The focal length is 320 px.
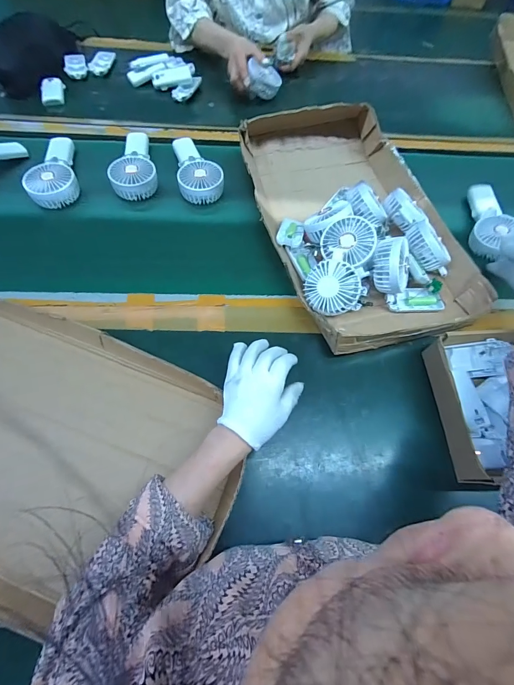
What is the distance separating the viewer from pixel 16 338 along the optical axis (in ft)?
1.55

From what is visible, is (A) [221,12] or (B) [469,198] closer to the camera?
(B) [469,198]

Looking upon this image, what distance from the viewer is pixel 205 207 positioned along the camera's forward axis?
653 mm

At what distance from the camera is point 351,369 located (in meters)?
0.51

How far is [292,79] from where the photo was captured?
0.86 metres

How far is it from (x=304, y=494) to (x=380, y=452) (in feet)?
0.42

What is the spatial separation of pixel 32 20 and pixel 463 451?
117.0 cm

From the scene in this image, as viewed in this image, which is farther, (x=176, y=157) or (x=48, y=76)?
(x=48, y=76)

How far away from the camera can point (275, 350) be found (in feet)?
1.40

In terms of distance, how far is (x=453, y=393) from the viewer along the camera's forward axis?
0.44 meters

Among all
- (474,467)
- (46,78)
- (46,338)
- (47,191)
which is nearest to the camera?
(474,467)

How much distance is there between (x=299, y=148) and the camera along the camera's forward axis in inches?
27.74

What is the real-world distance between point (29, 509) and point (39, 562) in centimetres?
6.3

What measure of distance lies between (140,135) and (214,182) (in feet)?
0.70

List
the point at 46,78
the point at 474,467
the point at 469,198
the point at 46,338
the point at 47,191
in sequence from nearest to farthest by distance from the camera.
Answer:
the point at 474,467 → the point at 46,338 → the point at 47,191 → the point at 469,198 → the point at 46,78

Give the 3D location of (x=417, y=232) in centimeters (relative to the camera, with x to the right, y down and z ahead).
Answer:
(27.5, -19.0, 54.6)

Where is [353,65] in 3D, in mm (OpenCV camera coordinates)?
(275, -794, 912)

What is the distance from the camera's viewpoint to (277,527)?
0.41 meters

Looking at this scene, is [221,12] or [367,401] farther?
[221,12]

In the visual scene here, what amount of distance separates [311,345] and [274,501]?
0.24m

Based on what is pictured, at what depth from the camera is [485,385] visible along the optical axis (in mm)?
504

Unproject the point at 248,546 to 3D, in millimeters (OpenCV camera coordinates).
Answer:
(-9, 216, 335)

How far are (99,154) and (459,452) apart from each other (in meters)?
0.85
